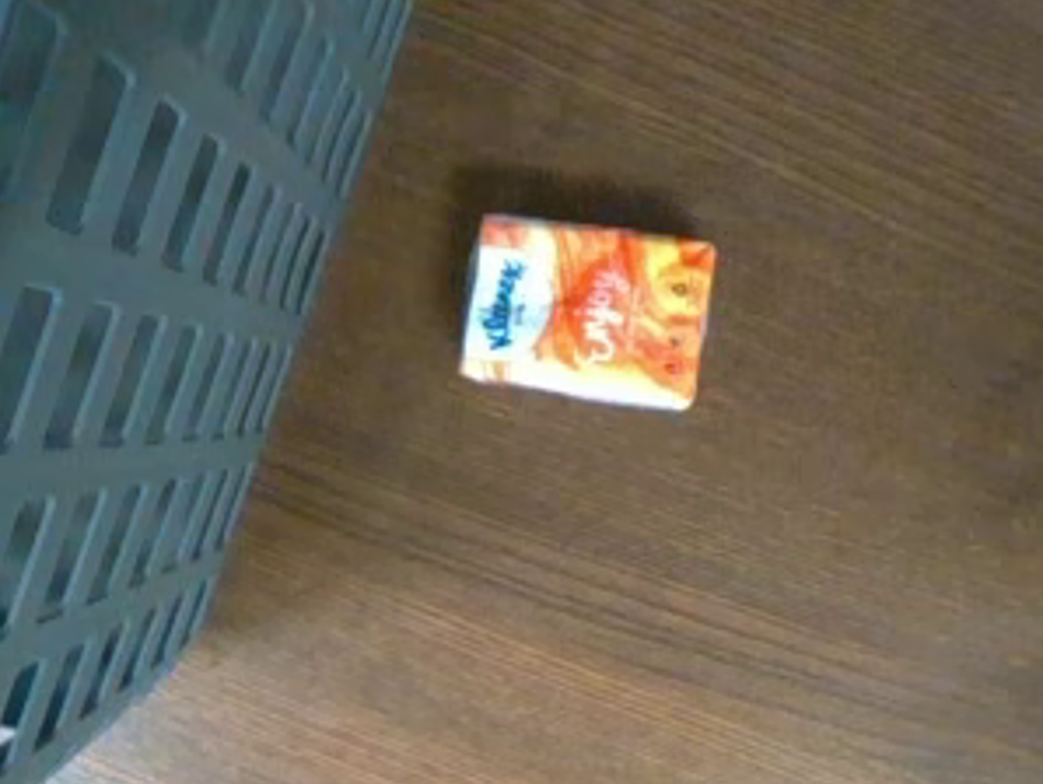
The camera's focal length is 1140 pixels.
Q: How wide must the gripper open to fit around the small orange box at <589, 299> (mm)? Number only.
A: 74
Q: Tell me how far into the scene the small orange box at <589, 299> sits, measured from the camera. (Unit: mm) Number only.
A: 357
